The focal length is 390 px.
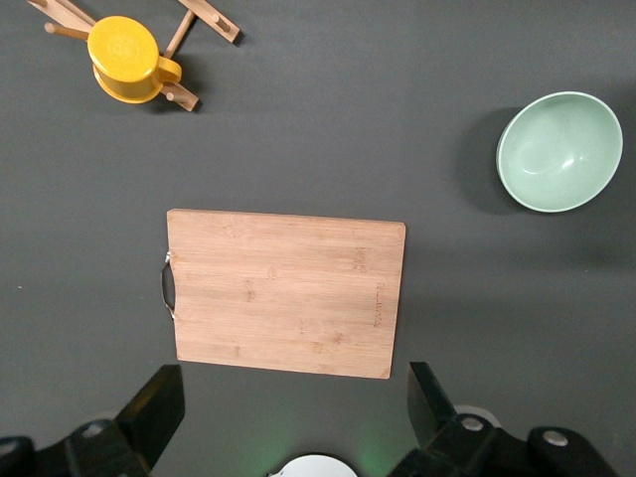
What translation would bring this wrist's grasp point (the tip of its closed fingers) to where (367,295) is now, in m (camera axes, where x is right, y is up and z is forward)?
(0.075, -0.012, 0.378)

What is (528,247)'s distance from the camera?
516 mm

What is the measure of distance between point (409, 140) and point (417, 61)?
0.311 ft

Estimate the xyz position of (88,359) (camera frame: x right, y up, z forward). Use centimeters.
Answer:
(-37.7, -18.9, 62.0)

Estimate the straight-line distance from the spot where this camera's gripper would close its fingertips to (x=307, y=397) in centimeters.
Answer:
47.4

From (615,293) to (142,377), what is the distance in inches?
28.15

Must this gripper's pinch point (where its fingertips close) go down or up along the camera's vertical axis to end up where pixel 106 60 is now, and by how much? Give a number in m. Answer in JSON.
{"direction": "up", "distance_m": 0.250}

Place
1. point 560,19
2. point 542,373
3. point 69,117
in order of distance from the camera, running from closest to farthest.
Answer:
point 560,19
point 69,117
point 542,373

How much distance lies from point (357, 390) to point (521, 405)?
0.813ft

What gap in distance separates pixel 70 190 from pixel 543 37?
65.3 cm

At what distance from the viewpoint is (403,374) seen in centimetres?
57.9

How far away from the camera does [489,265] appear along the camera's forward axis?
52.7 centimetres

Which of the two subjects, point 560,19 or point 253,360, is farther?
point 253,360

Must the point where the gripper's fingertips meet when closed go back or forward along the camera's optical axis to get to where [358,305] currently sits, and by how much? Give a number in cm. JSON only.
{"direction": "forward", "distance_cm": 38.3}

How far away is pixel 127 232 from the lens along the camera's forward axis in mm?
558

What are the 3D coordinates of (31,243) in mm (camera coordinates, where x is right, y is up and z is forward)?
(-437, -2, 576)

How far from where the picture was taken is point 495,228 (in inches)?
20.19

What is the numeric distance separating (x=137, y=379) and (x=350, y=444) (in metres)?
0.361

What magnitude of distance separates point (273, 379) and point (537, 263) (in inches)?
16.48

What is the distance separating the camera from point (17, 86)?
51.8 cm

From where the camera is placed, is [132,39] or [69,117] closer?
[132,39]

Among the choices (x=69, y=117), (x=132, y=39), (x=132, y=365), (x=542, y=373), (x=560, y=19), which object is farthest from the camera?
(x=132, y=365)

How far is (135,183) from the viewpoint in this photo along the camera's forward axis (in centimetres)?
53.9

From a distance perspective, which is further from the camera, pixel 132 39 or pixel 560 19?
pixel 560 19

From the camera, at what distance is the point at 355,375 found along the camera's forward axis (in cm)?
57.7

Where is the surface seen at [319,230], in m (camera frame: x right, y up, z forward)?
(-0.002, 0.017, 0.524)

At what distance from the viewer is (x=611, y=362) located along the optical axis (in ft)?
1.797
